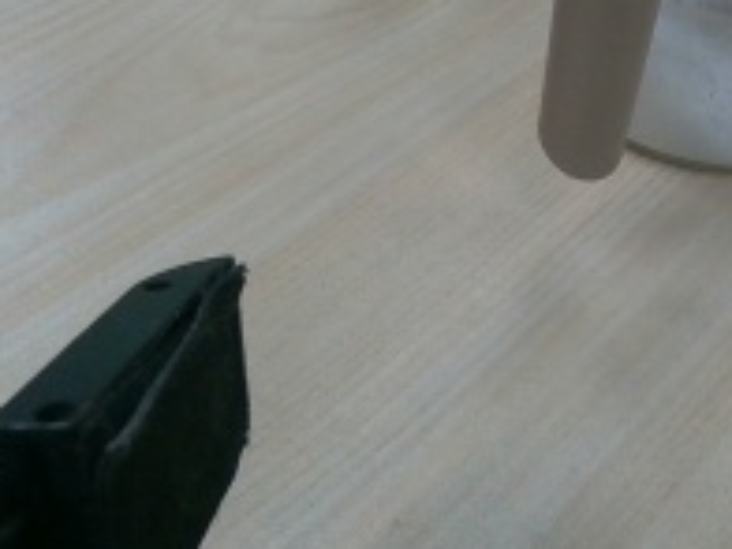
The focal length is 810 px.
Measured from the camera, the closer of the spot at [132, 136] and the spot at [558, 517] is the spot at [558, 517].
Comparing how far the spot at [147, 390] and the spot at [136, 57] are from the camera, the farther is the spot at [136, 57].
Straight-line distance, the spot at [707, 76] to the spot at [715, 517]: 8.8 centimeters.
